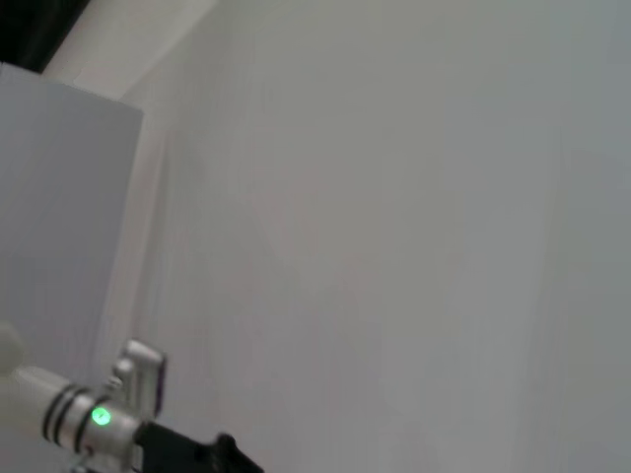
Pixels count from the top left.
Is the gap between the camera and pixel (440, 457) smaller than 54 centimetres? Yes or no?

No.

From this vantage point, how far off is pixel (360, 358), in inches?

About 32.2 inches from the camera.

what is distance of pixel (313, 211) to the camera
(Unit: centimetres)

Close to 100.2 centimetres.

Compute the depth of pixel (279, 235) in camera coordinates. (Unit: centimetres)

Looks like 106.6 centimetres.

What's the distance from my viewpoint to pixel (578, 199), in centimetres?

The camera is 63.4 centimetres from pixel (578, 199).

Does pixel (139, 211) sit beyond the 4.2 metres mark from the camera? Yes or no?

No.

